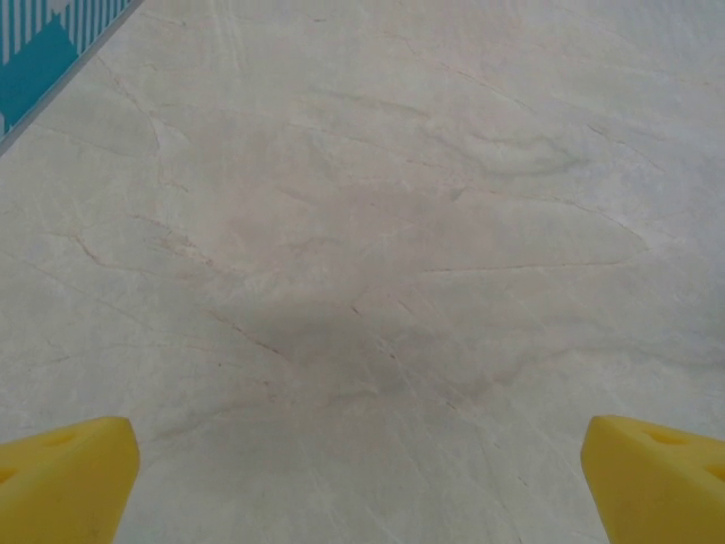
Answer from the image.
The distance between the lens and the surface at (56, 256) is 22.4 cm.
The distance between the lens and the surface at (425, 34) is 31.4 cm.
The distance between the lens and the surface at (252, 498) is 17.2 cm.
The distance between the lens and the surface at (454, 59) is 30.1 cm.
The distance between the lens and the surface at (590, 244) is 23.0 cm.
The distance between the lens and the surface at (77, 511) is 7.5 cm.
